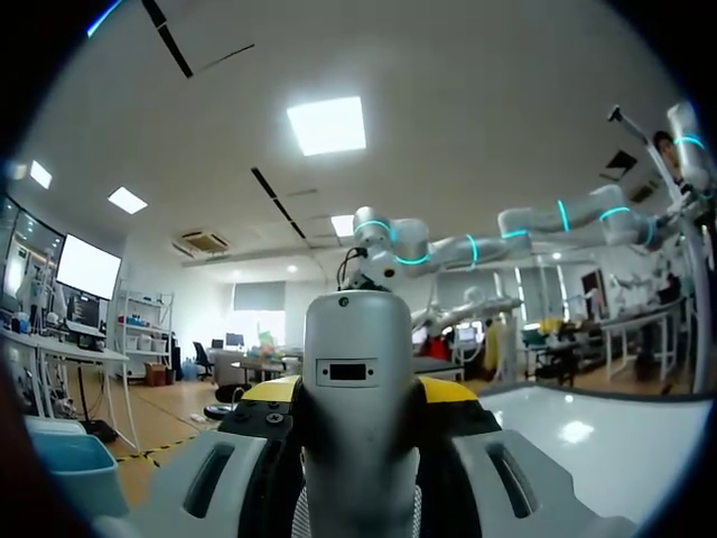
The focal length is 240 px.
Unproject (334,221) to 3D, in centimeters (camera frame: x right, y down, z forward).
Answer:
(-42.3, -79.3, 330.4)

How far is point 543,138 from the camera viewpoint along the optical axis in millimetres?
1591

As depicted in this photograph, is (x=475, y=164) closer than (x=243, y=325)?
Yes

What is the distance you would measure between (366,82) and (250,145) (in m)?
1.19

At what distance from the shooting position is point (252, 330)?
15.882ft

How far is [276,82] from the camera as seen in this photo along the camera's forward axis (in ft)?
3.97

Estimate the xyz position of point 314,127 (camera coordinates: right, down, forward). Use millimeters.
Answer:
(-411, -1236, 1647)

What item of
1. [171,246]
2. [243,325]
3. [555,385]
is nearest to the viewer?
[555,385]

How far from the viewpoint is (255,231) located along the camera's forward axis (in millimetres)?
3382

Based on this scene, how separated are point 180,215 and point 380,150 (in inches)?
113.13

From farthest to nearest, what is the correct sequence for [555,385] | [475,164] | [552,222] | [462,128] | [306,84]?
1. [475,164]
2. [462,128]
3. [306,84]
4. [552,222]
5. [555,385]

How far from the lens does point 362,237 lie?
22.17 inches

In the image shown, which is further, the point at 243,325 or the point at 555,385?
the point at 243,325

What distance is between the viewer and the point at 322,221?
3309 mm

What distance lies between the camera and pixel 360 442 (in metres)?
0.08

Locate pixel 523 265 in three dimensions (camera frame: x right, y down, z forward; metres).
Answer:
(3.645, -0.274, 4.544)

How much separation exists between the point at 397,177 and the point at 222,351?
4.62 meters

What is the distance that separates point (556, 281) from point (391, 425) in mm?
5627

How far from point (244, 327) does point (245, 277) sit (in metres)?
1.16

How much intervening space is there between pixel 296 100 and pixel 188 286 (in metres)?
4.74

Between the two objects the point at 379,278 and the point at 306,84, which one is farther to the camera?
the point at 306,84

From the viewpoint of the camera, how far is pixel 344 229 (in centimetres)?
352.5

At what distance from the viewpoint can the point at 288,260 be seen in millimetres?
4391
